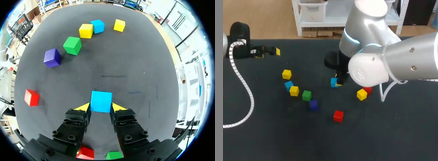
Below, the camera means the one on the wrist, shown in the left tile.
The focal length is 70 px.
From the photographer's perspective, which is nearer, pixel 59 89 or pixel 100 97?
pixel 100 97

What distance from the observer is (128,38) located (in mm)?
184

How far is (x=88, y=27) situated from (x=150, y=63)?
0.645 feet

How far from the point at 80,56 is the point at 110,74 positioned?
0.265 ft

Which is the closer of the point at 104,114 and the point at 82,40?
the point at 104,114

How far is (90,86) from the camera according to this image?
13.8 centimetres

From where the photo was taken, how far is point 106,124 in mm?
121

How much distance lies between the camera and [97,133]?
0.114m

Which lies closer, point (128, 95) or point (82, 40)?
point (128, 95)

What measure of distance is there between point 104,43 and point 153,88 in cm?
17.3

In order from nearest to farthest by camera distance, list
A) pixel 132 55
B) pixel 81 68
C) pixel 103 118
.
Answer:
pixel 103 118, pixel 81 68, pixel 132 55

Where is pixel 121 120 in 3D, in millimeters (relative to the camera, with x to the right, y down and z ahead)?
(20, 47, 66)

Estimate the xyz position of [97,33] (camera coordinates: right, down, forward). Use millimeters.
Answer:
(-16, -129, 173)

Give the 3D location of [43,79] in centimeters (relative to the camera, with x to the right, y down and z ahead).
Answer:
(-14.6, 0.3, 12.8)

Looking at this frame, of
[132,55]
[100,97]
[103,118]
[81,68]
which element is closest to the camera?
[100,97]

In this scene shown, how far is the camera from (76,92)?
132mm

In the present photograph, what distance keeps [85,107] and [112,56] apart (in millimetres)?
125

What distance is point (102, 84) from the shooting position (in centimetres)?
14.2

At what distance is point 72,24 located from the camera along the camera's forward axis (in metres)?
0.181

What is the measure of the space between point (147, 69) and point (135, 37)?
0.116 meters

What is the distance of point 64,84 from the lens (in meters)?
0.133

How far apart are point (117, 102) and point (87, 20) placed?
0.931ft

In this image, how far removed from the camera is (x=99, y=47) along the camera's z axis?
164 mm
